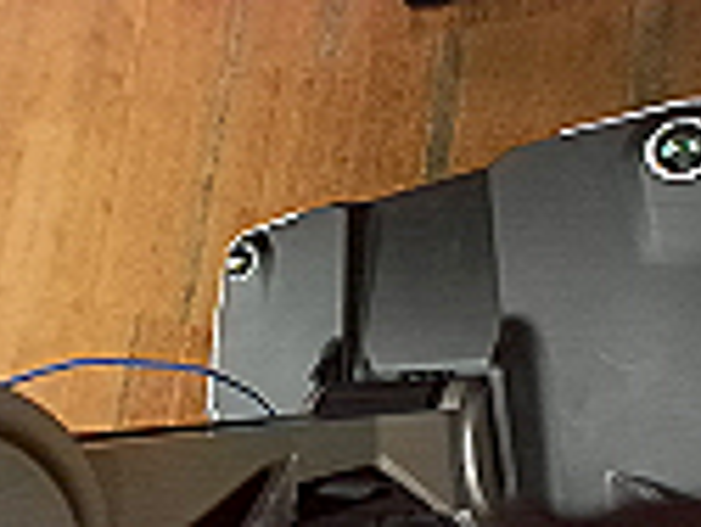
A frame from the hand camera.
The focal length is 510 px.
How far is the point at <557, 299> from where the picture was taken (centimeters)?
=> About 44.8cm from the camera.
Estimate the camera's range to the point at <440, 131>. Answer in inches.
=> Maybe 34.4in.
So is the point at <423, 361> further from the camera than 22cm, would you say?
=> yes
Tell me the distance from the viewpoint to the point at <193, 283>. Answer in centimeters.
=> I'd estimate 121.3cm.
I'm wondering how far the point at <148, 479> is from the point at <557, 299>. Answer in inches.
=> 14.3in
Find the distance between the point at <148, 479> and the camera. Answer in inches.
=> The depth is 8.2in.
